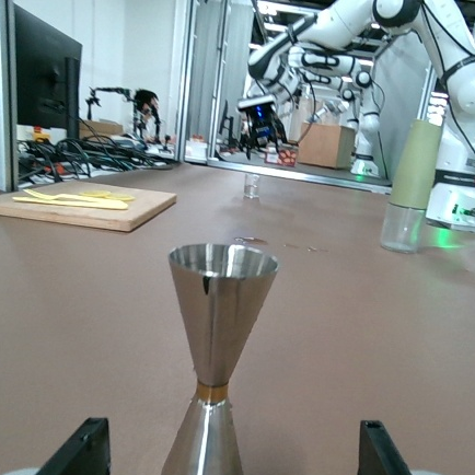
> Is the fingertip distance to the jigger shorter than 11 centimeters?
Yes.
